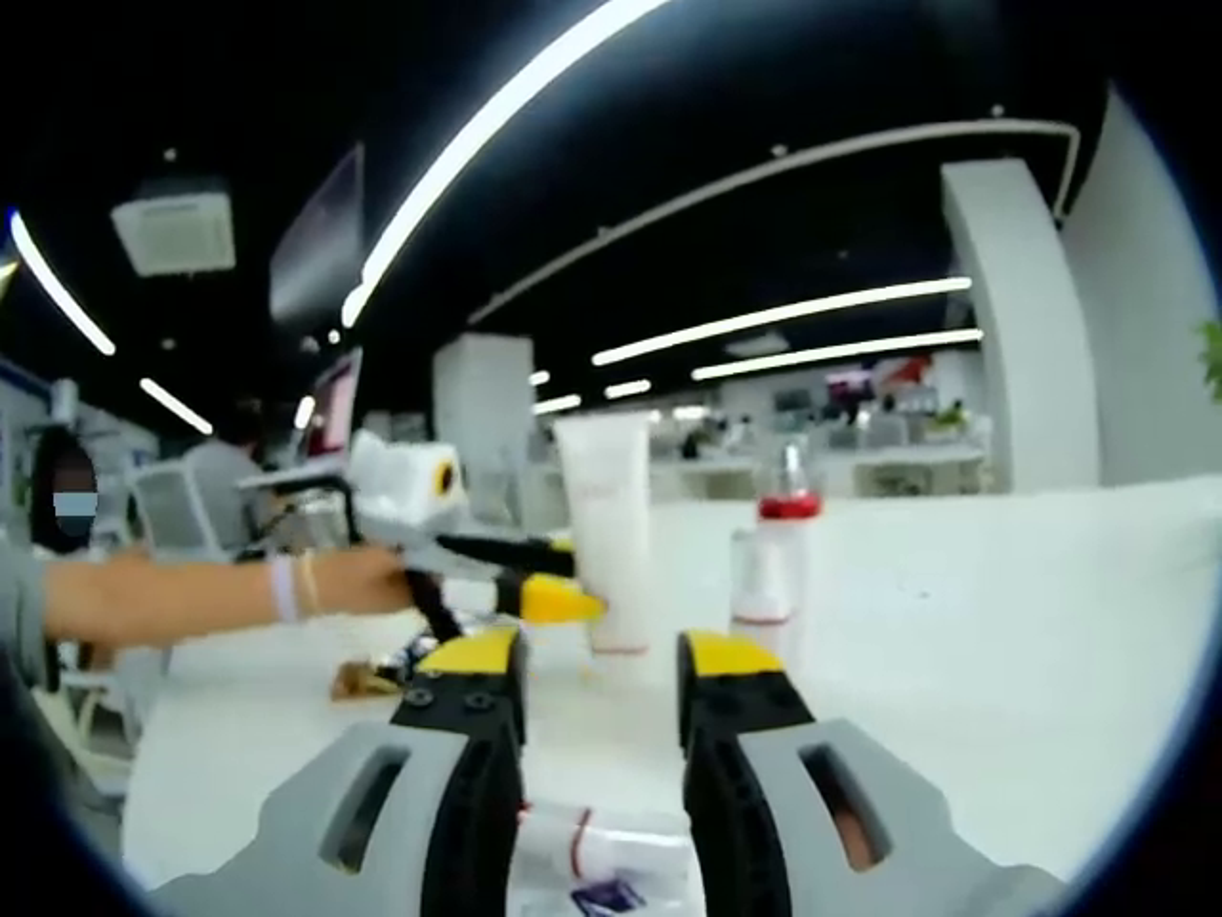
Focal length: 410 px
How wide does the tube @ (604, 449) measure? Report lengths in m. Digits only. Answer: 0.048
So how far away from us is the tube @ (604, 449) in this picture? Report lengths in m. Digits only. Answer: 0.256
